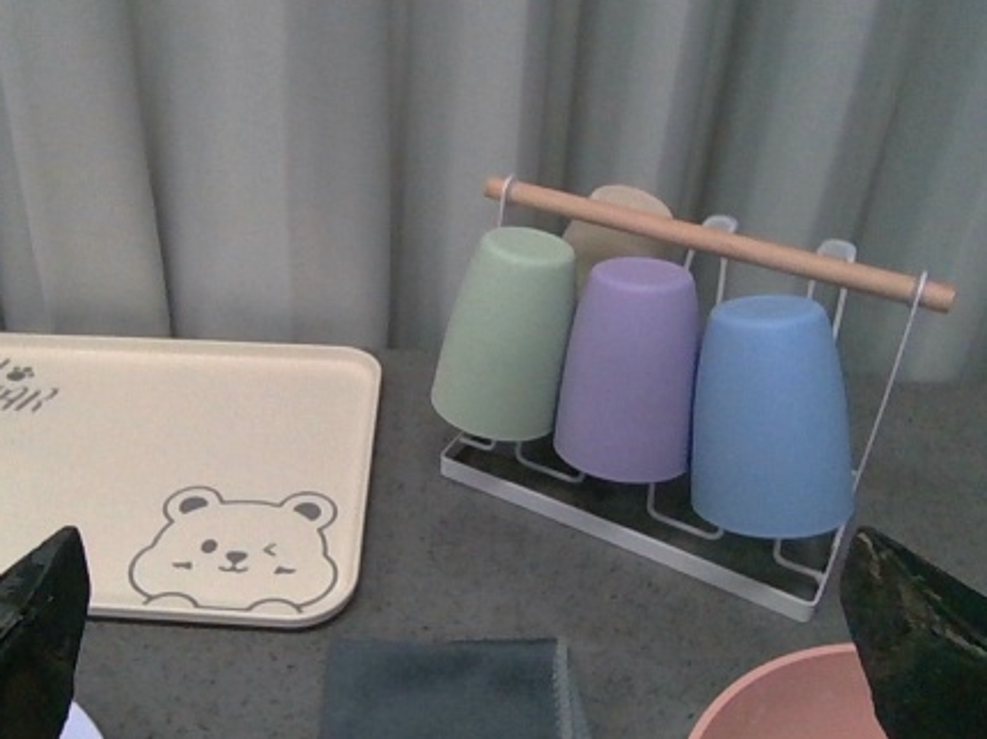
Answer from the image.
- remaining fingertip advance to the wooden drying rack at (855, 276) (centimetres): 33.7
- the wooden drying rack at (855, 276) sideways correction (centimetres): 23.2 to the right
